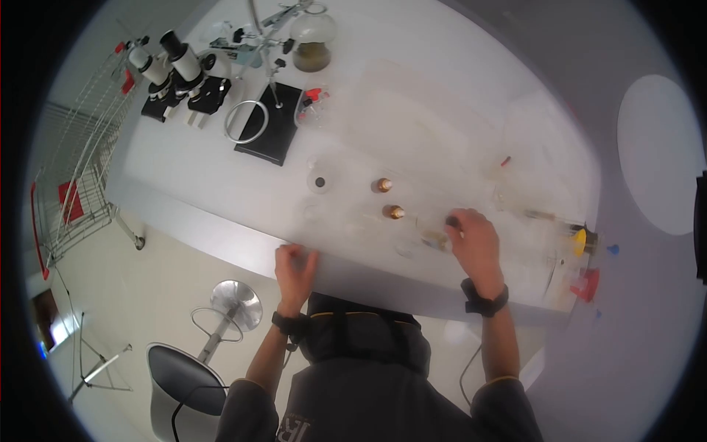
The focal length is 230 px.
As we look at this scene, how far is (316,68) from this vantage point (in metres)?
0.442

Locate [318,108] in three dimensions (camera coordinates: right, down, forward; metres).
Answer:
(-0.114, -0.277, 0.460)

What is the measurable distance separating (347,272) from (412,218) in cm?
20.8

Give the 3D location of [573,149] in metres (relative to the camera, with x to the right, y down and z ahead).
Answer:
(0.628, -0.241, 0.444)

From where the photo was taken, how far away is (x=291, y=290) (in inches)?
16.37

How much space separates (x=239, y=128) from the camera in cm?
42.5

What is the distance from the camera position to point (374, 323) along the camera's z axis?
0.518 meters

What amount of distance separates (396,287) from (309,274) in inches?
10.07

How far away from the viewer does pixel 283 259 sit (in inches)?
16.57

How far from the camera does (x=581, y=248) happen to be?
1.986 ft

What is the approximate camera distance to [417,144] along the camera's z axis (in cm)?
51.5

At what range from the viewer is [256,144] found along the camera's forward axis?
53.0 centimetres

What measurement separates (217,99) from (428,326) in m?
1.781

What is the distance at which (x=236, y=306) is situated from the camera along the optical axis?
1.234 metres

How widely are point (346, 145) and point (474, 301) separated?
411 mm

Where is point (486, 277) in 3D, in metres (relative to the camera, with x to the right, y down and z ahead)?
(0.183, 0.076, 0.312)
